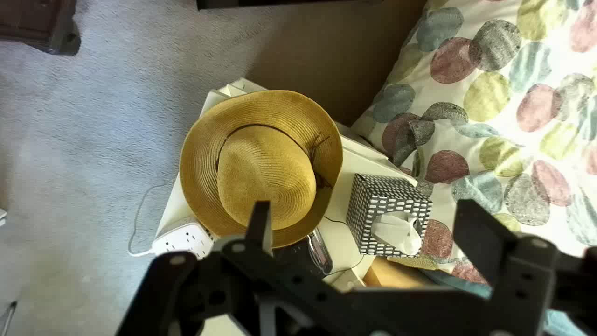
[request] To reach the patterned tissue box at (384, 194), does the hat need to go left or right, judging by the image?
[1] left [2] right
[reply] 2
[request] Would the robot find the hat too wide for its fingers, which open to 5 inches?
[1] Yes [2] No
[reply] 1
